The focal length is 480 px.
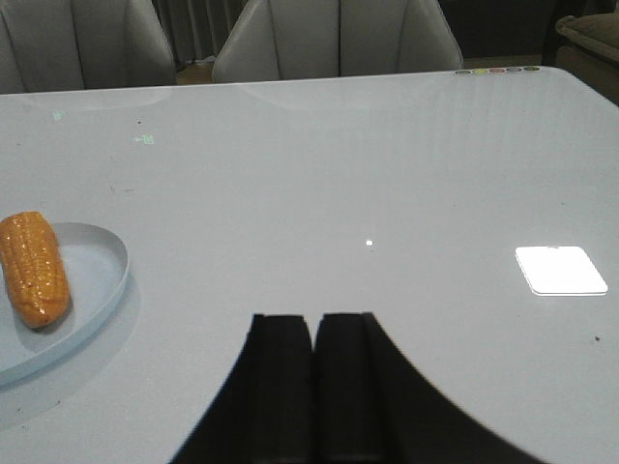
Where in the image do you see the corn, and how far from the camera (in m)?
[34, 267], 0.357 m

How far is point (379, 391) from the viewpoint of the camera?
0.264 feet

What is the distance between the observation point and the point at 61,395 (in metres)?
0.303

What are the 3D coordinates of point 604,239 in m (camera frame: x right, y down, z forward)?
(0.250, 0.015, 0.402)

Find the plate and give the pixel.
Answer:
(105, 281)

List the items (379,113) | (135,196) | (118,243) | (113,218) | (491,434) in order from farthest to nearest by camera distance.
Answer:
(379,113) > (135,196) > (113,218) > (118,243) > (491,434)

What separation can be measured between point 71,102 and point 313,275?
641 millimetres

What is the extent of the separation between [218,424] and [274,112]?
2.201ft

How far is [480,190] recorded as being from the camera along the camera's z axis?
48.1 cm

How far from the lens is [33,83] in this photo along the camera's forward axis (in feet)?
3.719

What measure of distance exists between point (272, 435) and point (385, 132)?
581 mm

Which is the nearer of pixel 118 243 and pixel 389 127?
pixel 118 243

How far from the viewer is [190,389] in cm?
30.2

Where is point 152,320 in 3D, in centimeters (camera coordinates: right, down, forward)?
(-11.5, 7.4, 35.6)

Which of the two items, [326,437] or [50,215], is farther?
[50,215]

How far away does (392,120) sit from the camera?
65.9 cm

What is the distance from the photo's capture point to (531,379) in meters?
0.292

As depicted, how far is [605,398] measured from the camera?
277 mm

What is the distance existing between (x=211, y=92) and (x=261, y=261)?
0.505m
